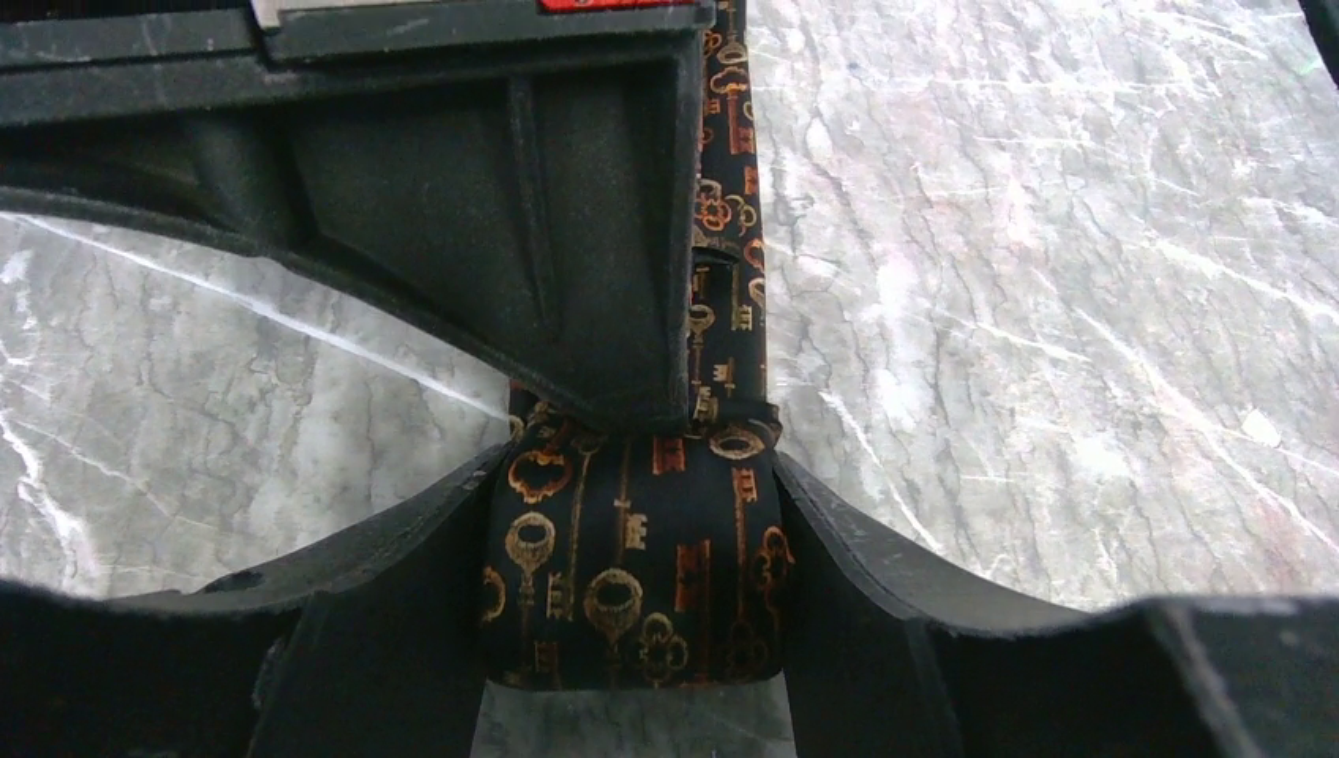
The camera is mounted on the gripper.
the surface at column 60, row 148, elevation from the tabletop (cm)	8.2
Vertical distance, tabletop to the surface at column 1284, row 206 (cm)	0.0
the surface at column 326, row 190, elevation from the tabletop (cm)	7.8
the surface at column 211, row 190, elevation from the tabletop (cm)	8.1
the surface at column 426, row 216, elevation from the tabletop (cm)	7.7
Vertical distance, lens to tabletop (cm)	15.4
